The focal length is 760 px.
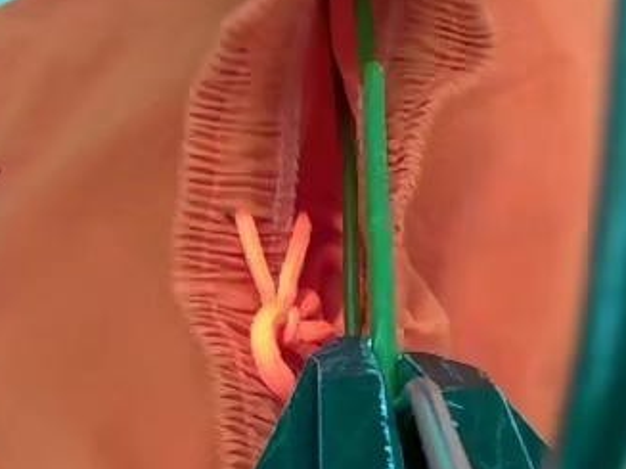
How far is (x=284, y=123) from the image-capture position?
0.131 meters

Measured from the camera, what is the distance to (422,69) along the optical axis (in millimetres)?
129

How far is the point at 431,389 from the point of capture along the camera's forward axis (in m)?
0.075

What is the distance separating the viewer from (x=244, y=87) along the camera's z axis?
5.13 inches

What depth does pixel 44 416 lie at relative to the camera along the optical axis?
0.180m

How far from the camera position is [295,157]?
0.432 feet

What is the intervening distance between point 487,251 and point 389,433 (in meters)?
0.132

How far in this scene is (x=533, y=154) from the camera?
0.654ft

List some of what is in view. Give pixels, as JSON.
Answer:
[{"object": "wire hanger", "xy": [374, 152]}]

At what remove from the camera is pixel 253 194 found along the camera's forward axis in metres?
0.128

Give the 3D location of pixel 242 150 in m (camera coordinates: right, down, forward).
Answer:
(-0.012, -0.014, 0.132)

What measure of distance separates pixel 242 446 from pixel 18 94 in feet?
0.583

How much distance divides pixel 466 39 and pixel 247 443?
0.075 metres

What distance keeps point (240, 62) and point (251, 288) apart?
0.038 m

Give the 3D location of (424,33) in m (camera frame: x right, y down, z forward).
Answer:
(0.018, -0.033, 0.128)
